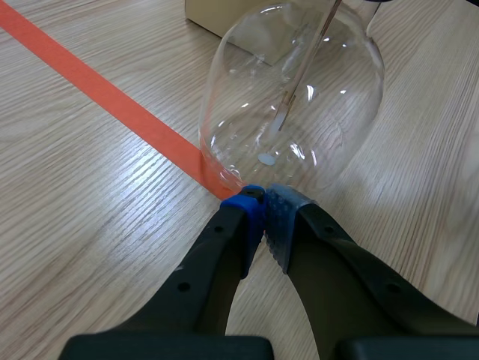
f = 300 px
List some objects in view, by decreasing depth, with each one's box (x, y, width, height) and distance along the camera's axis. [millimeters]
1. orange tape strip: [0, 1, 232, 198], 189 mm
2. cardboard box: [185, 0, 193, 65], 130 mm

